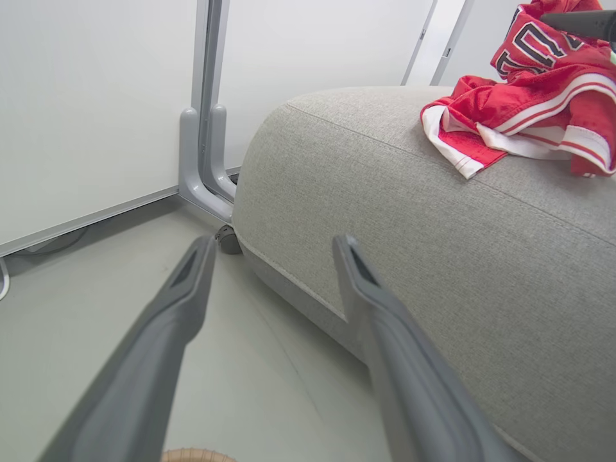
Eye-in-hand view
Operator: Please tell me the depth of the spot at (65,341) as seen from the camera. I need it in cm.
Robot: 40.3 cm
Operator: Of the spot at (496,214) and the spot at (298,438), which has the smaller depth?
Robot: the spot at (496,214)
Operator: Distance of the spot at (301,213) from the lens (cm)?
Robot: 39.4 cm
